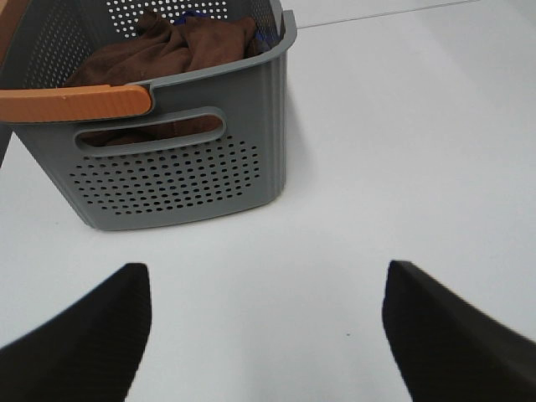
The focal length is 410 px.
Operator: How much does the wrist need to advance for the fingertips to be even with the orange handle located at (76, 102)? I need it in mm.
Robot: Approx. 204mm.
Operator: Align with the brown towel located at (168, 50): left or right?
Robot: Left.
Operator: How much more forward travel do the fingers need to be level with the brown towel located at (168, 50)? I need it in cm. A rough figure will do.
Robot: Approx. 42cm.
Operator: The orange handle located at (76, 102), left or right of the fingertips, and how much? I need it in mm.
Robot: Left 135mm.
